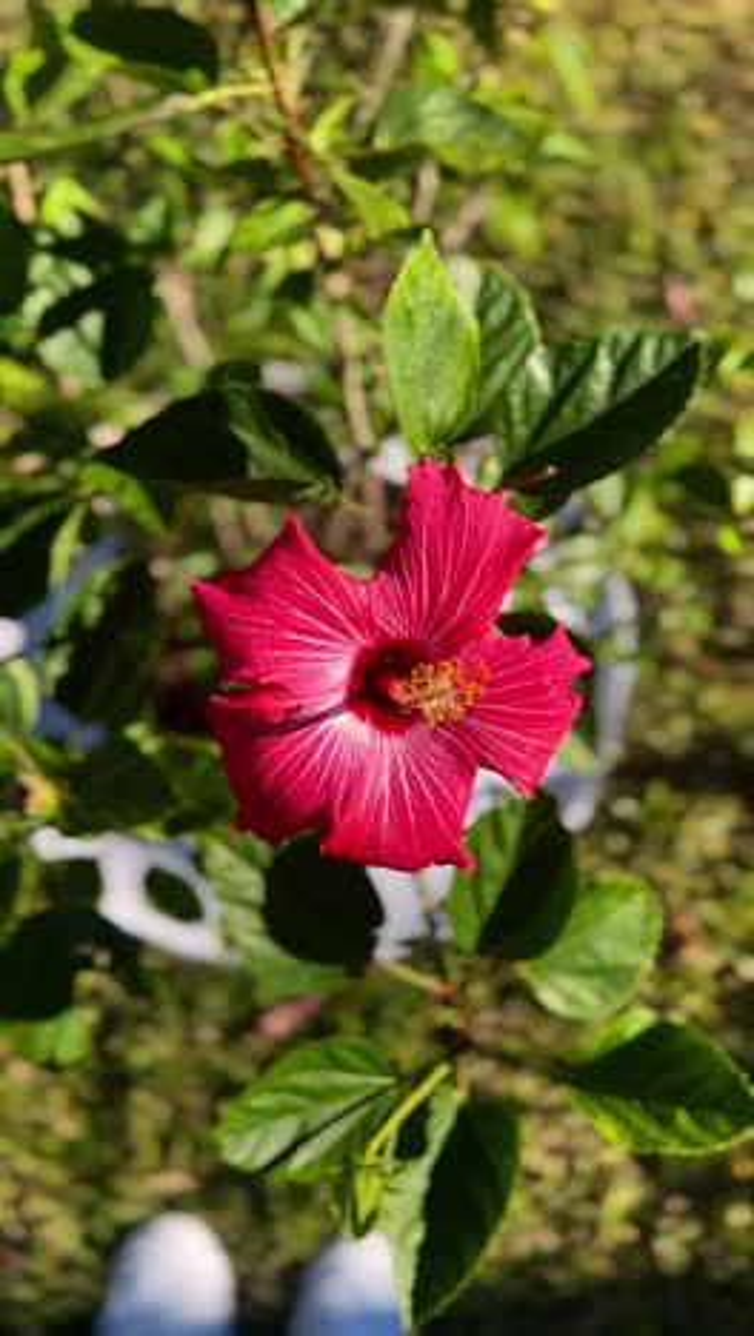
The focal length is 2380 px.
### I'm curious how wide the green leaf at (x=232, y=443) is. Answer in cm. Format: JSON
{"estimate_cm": 3.6}

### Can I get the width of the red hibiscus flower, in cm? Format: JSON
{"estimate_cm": 11.0}

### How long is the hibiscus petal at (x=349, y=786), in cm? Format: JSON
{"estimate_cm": 6.5}

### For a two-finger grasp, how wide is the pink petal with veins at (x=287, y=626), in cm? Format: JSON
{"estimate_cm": 4.2}

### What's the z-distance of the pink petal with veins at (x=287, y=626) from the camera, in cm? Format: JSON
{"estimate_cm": 60.8}

